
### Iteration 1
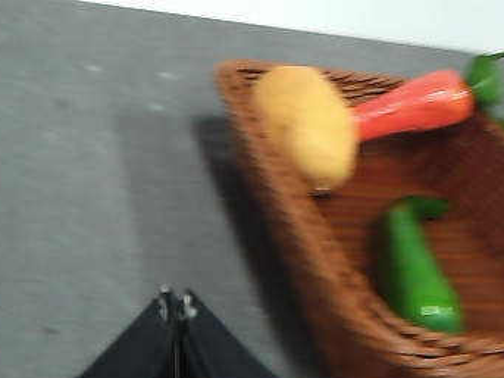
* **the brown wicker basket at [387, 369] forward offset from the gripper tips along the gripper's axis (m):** 0.101
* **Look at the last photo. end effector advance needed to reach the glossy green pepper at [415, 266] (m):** 0.175

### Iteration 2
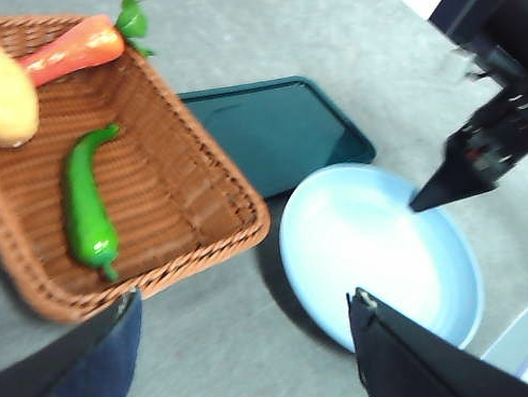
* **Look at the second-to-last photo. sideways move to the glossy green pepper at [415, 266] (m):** right 0.116
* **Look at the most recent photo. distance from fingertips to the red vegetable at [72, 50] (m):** 0.381
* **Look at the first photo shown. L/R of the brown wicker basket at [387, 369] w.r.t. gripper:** right
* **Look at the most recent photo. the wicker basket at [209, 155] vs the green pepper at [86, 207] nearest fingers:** green pepper
